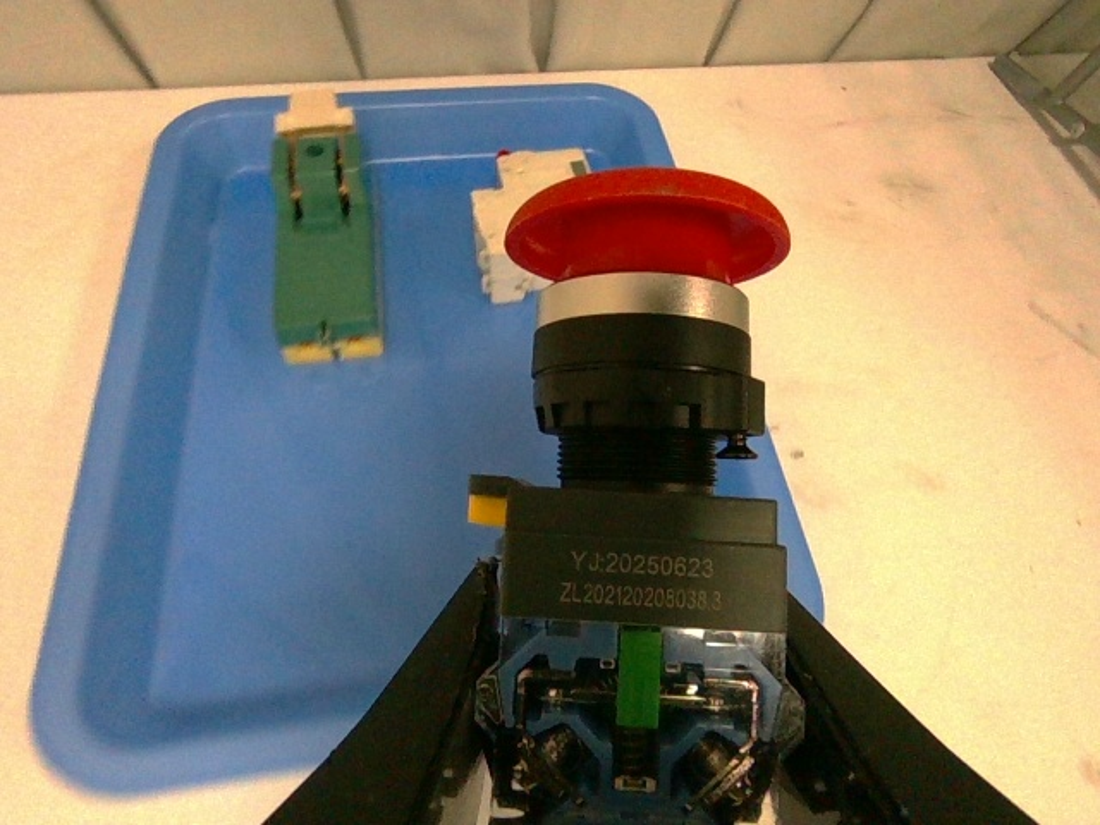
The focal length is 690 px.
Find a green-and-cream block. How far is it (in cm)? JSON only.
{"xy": [329, 239], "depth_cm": 30.5}
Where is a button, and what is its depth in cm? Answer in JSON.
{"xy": [647, 430], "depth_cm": 7.7}
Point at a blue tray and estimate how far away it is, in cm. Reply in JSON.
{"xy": [103, 514], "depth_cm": 23.4}
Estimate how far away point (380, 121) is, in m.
0.362
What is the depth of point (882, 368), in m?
0.338
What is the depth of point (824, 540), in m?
0.289
